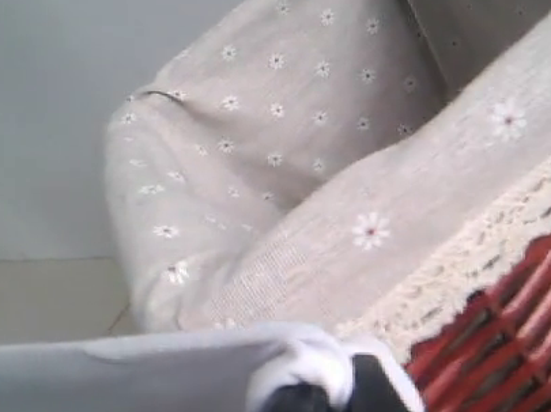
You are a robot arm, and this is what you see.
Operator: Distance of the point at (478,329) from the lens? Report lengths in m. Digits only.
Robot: 0.213
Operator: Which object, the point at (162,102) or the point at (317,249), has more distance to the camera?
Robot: point at (162,102)
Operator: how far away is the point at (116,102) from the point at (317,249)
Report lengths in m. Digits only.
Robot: 0.703
